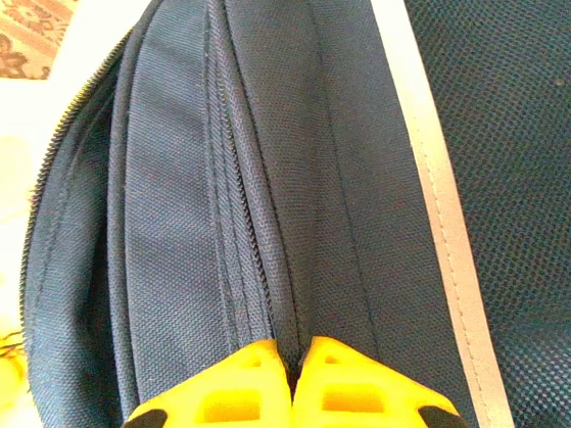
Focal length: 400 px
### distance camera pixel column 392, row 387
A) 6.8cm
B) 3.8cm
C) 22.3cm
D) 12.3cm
A

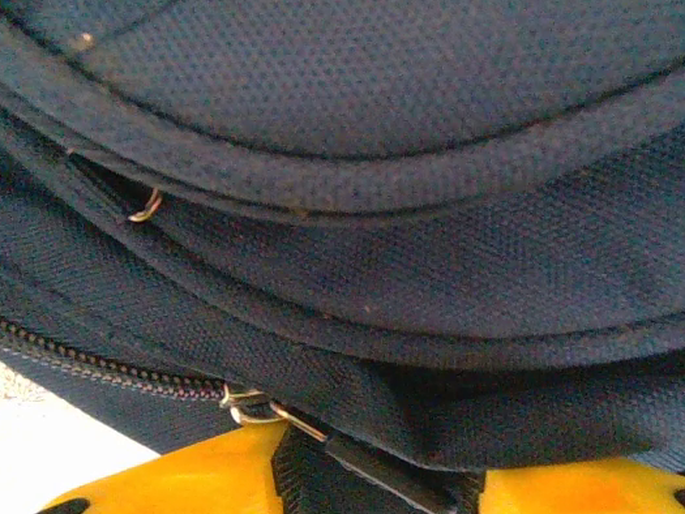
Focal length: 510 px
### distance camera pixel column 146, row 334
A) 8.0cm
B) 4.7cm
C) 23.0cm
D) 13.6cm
A

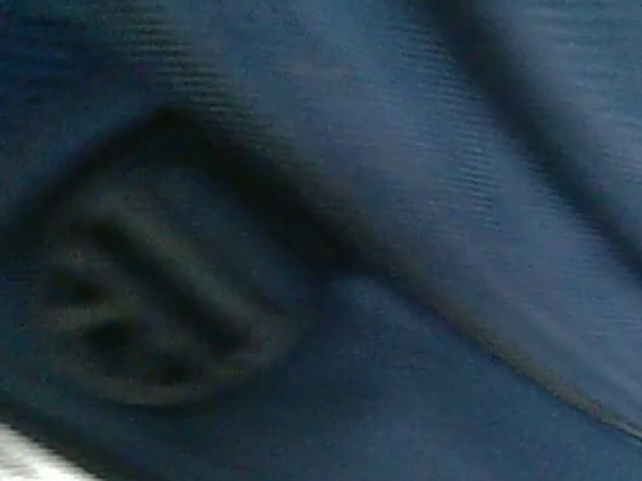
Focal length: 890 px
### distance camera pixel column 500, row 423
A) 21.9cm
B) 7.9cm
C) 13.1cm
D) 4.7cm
C

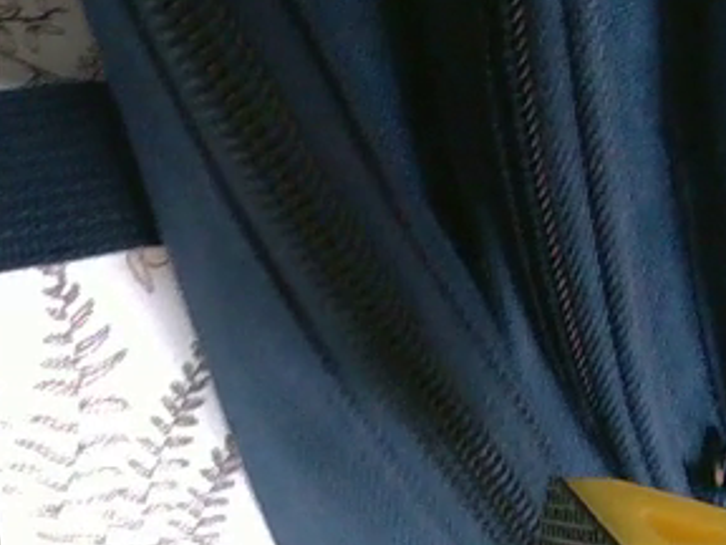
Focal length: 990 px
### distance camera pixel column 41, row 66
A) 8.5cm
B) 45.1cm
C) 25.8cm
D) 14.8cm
D

